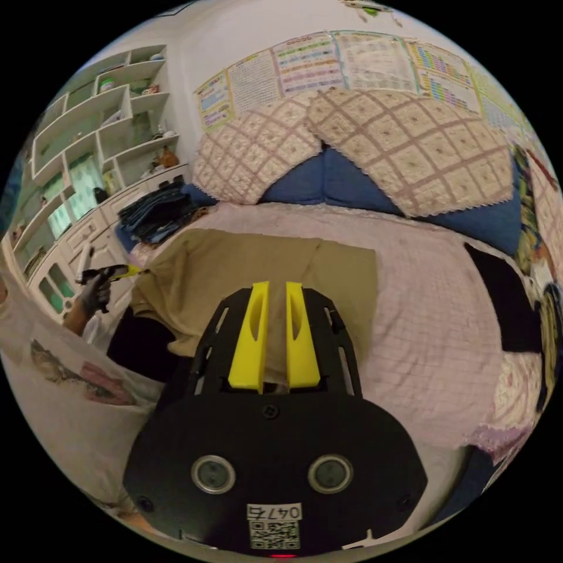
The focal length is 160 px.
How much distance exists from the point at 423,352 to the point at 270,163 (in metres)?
0.851

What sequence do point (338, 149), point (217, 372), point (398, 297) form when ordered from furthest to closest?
point (338, 149), point (398, 297), point (217, 372)

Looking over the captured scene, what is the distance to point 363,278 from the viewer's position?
29.6 centimetres

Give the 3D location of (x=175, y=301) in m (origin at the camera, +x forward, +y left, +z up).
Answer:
(0.301, 0.225, -0.034)

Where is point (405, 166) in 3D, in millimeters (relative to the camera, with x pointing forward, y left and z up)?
(390, -435, 416)

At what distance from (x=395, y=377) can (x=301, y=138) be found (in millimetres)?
868

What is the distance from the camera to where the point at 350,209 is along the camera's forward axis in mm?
610

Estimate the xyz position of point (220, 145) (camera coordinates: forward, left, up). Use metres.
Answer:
(0.734, 0.373, 0.831)

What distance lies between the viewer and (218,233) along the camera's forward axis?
473 mm

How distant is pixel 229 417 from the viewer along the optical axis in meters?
0.042

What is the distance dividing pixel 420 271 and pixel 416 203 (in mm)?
321

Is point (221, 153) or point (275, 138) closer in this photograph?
point (275, 138)

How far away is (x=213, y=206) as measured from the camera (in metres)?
0.884

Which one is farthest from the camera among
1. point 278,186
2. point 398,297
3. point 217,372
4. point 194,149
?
point 194,149

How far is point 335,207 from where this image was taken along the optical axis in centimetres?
63.5

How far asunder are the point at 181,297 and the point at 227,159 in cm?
84.5

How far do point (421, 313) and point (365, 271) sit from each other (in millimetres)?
140

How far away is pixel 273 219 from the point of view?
0.585 m

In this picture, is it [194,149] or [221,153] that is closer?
[221,153]

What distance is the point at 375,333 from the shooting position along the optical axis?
238 mm

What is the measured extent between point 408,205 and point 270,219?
52.2cm

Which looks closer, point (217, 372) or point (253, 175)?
point (217, 372)

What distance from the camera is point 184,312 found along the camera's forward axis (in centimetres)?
28.6
